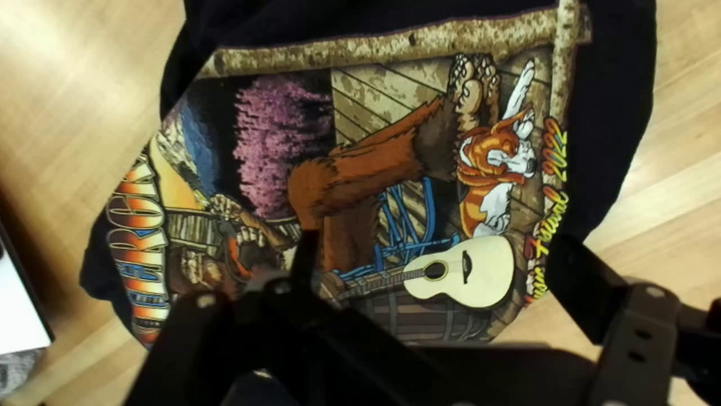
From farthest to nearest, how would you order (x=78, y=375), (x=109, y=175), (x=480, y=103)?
(x=78, y=375) → (x=109, y=175) → (x=480, y=103)

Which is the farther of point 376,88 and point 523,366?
point 376,88

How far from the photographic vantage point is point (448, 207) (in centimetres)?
24.2

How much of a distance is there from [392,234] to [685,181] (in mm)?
175

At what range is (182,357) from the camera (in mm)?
85

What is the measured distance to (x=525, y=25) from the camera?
196 mm

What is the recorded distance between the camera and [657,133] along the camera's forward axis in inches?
9.30

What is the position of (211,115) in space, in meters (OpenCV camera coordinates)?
(-0.079, -0.046, 0.218)

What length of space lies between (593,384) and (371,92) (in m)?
0.17

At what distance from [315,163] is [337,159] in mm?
12

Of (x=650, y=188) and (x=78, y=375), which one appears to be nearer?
(x=650, y=188)

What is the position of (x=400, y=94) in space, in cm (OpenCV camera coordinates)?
(2.1, -5.7, 21.5)

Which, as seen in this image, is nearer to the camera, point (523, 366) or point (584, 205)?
point (523, 366)

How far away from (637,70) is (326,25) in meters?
0.15

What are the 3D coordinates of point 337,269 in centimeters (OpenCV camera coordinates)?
(-1.5, 4.1, 25.6)

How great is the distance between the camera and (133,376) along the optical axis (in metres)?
0.44

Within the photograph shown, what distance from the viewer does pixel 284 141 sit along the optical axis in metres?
0.22

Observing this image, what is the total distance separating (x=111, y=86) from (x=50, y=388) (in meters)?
0.40

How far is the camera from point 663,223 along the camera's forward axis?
0.26m

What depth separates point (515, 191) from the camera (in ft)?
0.78

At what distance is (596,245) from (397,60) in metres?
0.18

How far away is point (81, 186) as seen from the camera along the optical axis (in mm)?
345

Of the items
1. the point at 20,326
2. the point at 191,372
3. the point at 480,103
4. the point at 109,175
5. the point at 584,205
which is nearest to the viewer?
the point at 191,372
